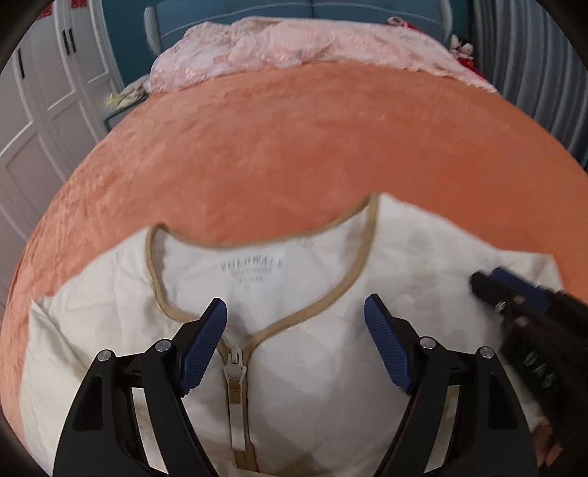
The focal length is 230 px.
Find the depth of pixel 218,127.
About 31.5 centimeters

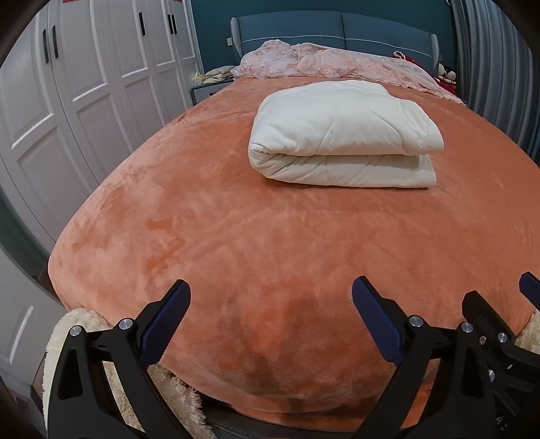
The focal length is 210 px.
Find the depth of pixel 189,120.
About 53.6 centimeters

